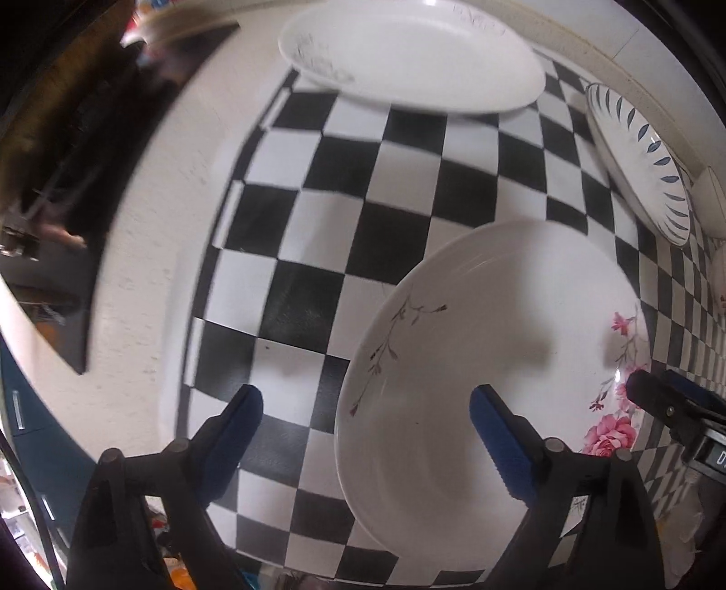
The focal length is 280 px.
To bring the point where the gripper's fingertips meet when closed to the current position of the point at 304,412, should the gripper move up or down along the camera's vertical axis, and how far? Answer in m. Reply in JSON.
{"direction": "down", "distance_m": 0.032}

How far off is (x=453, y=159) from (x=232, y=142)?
182mm

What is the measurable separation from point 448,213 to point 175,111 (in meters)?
0.283

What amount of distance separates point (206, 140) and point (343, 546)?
354 mm

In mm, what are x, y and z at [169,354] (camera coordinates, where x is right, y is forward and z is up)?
(-143, 166, -35)

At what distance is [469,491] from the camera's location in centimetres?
15.4

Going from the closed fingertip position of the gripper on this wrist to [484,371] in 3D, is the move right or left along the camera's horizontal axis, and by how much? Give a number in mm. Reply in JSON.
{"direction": "right", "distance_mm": 78}

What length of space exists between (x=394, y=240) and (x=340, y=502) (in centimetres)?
18.3

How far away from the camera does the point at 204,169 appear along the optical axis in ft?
0.598

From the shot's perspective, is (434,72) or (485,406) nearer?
(485,406)

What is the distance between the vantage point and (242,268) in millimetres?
174

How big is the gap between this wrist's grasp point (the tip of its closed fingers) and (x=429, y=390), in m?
0.051

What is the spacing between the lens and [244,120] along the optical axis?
0.617 feet

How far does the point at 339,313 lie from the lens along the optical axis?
0.173m

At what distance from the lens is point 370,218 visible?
18.0 cm

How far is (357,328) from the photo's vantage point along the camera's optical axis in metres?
0.171

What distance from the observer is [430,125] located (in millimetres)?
188

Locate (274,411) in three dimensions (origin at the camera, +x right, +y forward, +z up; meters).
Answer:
(-0.057, 0.164, -0.067)

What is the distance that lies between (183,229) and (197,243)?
2.0cm

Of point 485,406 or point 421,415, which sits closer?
point 485,406

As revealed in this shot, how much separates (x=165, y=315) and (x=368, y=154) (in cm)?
19.3

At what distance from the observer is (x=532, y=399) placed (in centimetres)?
16.3

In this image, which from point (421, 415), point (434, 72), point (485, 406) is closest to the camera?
point (485, 406)

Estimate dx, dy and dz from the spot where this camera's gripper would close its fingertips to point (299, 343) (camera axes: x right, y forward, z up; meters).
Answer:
(-0.040, 0.039, 0.012)

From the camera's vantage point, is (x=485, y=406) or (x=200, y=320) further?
(x=200, y=320)

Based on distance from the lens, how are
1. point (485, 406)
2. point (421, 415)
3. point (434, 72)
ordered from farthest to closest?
point (434, 72) → point (421, 415) → point (485, 406)

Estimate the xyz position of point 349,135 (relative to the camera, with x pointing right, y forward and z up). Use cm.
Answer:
(-1.1, 18.7, 13.3)
